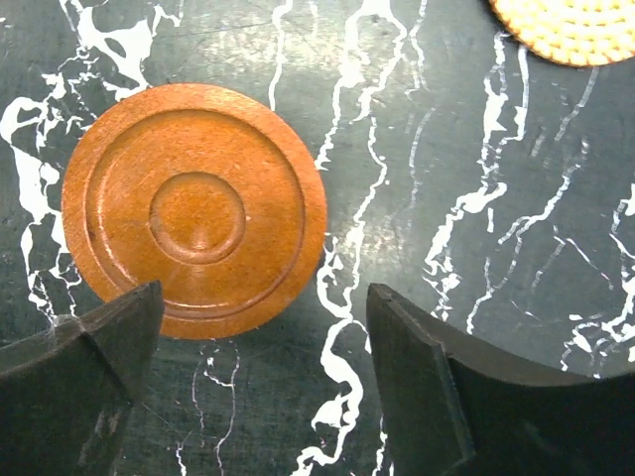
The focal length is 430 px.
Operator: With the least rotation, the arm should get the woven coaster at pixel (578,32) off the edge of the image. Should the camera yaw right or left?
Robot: left
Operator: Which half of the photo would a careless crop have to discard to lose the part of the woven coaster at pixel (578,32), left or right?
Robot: right
